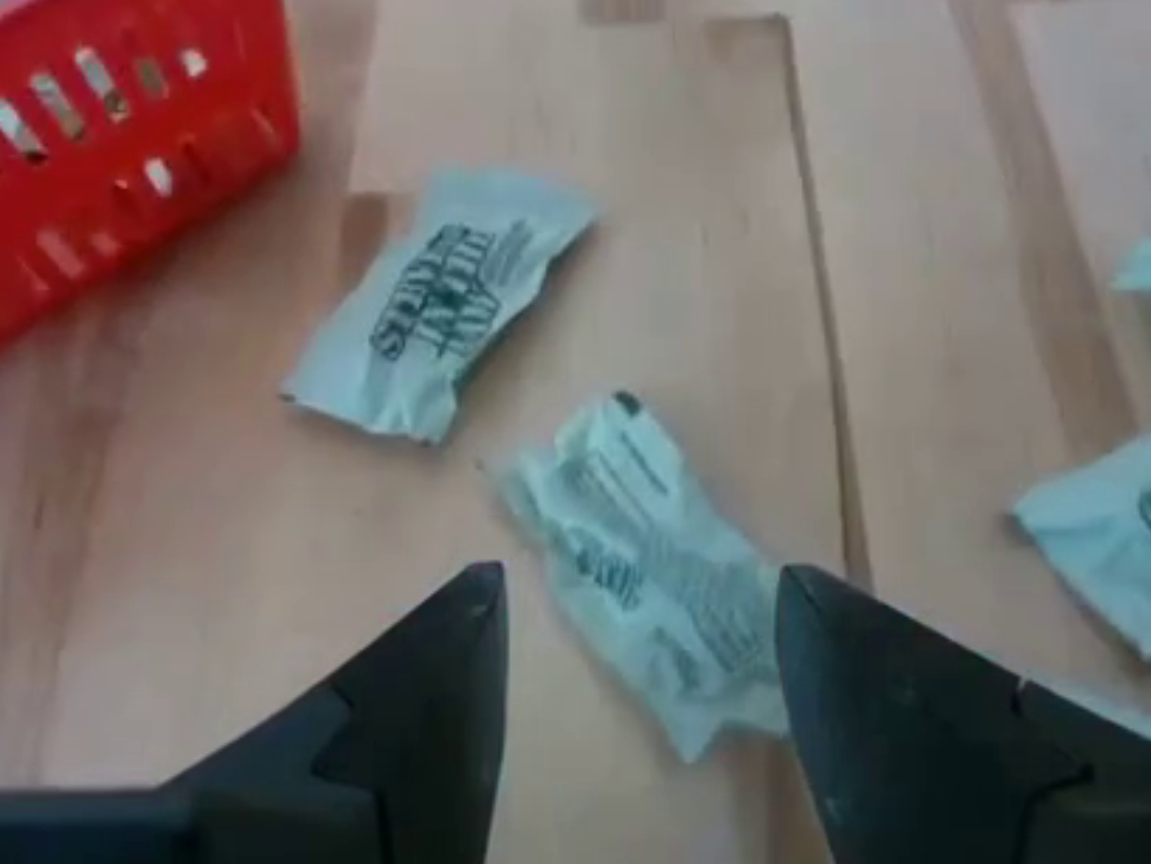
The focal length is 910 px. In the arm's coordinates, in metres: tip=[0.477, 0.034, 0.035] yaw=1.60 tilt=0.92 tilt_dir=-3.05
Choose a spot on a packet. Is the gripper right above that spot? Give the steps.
Packet: at (451, 282)
Going straight down, the gripper lands at: (647, 639)
Gap right in the picture ≈ -0.029 m
Gap up in the picture ≈ 0.064 m
Picture right, in the arm's axes = (cos(yaw), sin(yaw)) = (cos(1.60), sin(1.60)) = (-0.029, 1.000)
Picture up, in the arm's axes = (-sin(yaw), cos(yaw)) = (-1.000, -0.029)
Move = gap right * picture right + gap up * picture up = -0.029 * (-0.029, 1.000) + 0.064 * (-1.000, -0.029) = (-0.063, -0.031) m
New position = tip + move = (0.477, 0.034) + (-0.063, -0.031) = (0.414, 0.003) m
Distance to move = sqrt((-0.063)^2 + (-0.031)^2) = 0.070 m
Lined up (within 0.02 m)? 0.070 >= 0.02, so no
